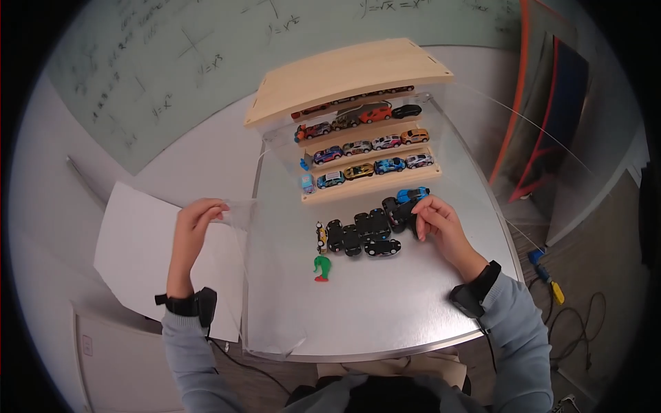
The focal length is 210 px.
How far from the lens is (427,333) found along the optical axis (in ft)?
0.977

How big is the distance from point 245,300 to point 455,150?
61.6cm

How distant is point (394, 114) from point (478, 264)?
35.3 centimetres

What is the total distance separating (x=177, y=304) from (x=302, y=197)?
351mm

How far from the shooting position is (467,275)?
28.5 centimetres

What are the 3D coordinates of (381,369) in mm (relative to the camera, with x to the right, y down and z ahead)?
(109, 348, 378)

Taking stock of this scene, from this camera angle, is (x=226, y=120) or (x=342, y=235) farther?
(x=226, y=120)

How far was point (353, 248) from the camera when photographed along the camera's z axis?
1.273 ft

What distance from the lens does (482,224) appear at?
369mm

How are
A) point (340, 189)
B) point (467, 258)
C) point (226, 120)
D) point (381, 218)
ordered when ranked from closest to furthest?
point (467, 258) < point (381, 218) < point (340, 189) < point (226, 120)

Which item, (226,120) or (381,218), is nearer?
(381,218)

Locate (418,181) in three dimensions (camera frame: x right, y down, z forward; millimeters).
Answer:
(186, -77, 430)

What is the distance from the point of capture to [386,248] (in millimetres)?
369

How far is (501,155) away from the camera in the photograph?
775 mm

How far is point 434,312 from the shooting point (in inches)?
12.22

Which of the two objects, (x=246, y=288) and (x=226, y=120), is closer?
(x=246, y=288)

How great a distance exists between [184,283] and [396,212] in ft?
1.244

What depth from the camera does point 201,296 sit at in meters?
0.277

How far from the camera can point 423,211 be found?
1.032 feet

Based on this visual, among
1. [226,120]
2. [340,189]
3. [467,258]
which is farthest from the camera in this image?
[226,120]

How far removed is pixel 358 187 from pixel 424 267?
0.717 ft

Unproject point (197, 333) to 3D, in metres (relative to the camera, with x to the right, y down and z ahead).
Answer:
(-0.224, 0.193, 0.257)

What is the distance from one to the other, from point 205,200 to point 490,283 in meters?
0.461
